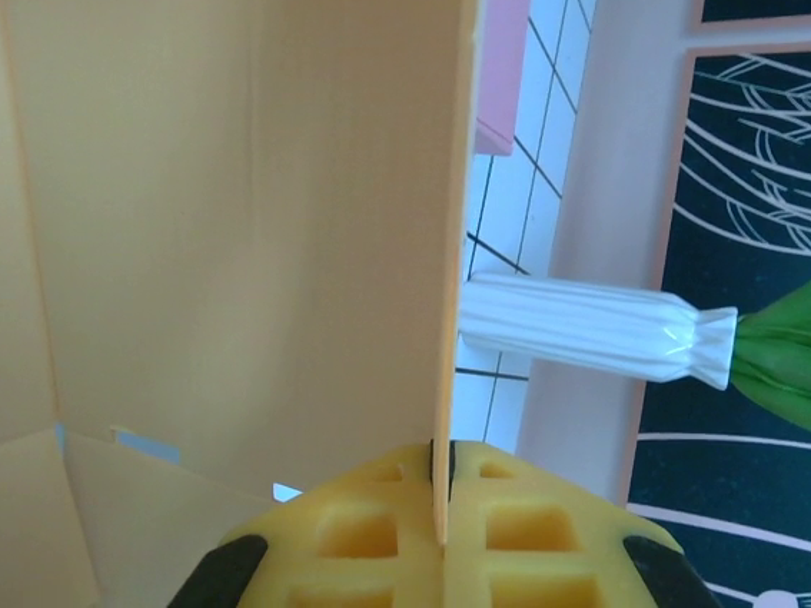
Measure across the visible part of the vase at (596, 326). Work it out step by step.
Real size ≈ 5.5 cm
Edge pixels: (592, 366), (602, 285)
Size in the image = sqrt((602 - 592)^2 + (366 - 285)^2) = 82 px
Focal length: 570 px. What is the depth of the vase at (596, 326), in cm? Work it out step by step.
Distance from the camera = focal length * real size / size in the image = 570 * 5.5 / 82 = 38.2 cm
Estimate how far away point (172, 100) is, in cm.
9.8
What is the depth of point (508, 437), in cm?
56.0
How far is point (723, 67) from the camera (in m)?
0.615
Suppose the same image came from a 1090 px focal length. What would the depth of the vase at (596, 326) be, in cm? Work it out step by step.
Distance from the camera = focal length * real size / size in the image = 1090 * 5.5 / 82 = 73.1 cm
